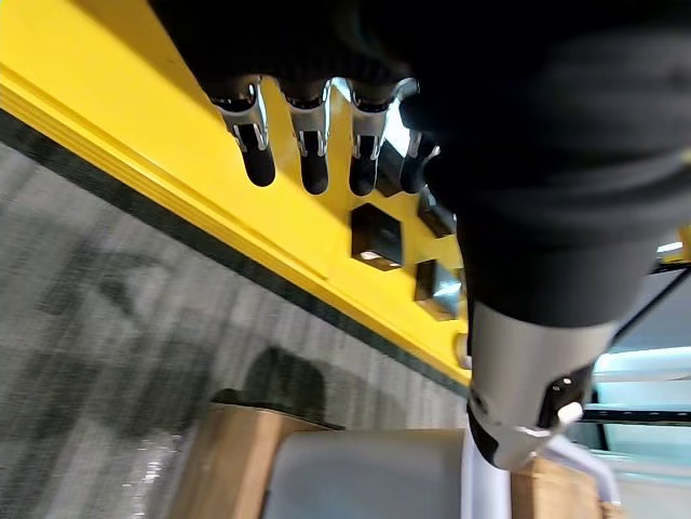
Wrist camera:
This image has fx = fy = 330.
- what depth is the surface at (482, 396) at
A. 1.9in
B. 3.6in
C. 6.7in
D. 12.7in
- B
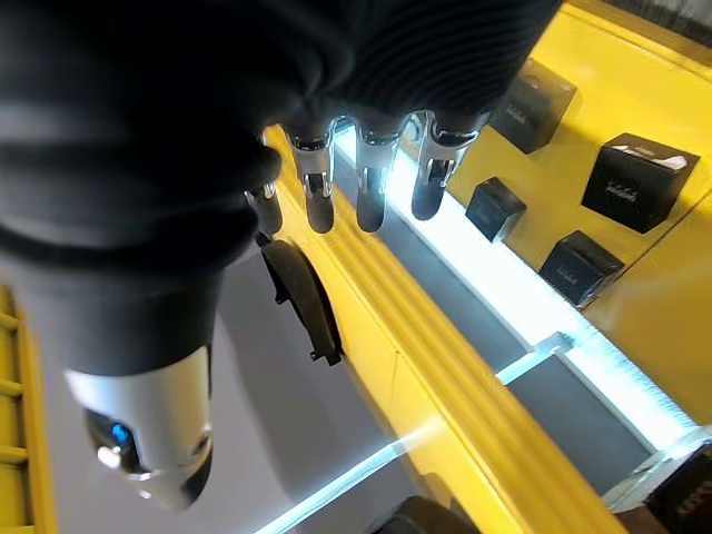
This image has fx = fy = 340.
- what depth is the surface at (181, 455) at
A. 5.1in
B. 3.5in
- A
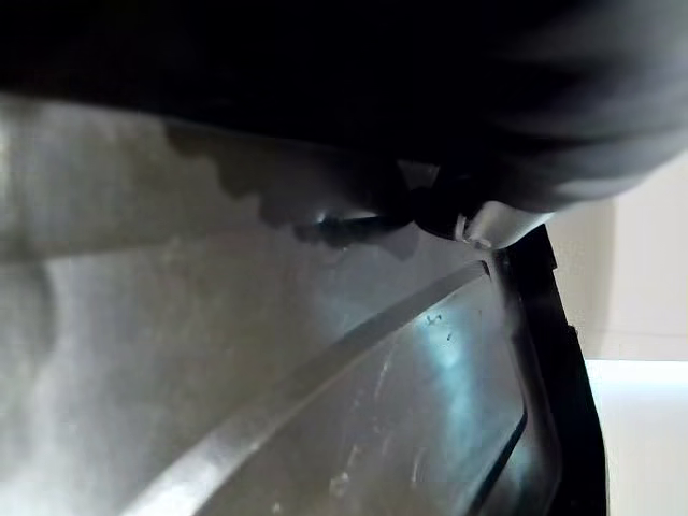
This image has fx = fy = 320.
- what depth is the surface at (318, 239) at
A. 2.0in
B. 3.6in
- B
